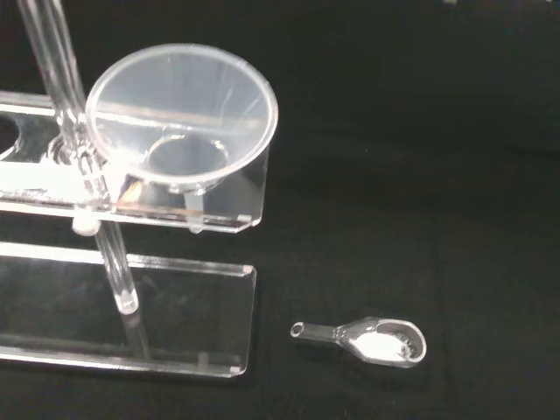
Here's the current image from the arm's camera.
Prompt: What's the range from the camera to the funnel at column 182, row 119? A rough figure will do.
Response: 300 millimeters

Prompt: What's the depth to the surface at column 136, row 170? A rough figure will do.
Response: 245 millimeters

Prompt: is the surface at column 324, row 309 more distant from the lens than the surface at column 508, row 128
Response: Nope

Prompt: From the camera, how far is the surface at column 329, row 131? A rough figure will do.
Response: 584 millimeters

Prompt: how far is it the surface at column 61, row 96 to the funnel at column 182, row 119
A rough figure will do.
Response: 65 millimeters

Prompt: What distance separates the surface at column 388, row 38 from the camera? A rough figure will do.
Response: 704 millimeters

Prompt: Need the farther of the surface at column 544, row 224 and the surface at column 61, row 96 from the camera.
Response: The surface at column 544, row 224

Prompt: I'd like to know the distance between the surface at column 136, row 170 and the surface at column 324, row 309. A rough figure will do.
Response: 250 millimeters

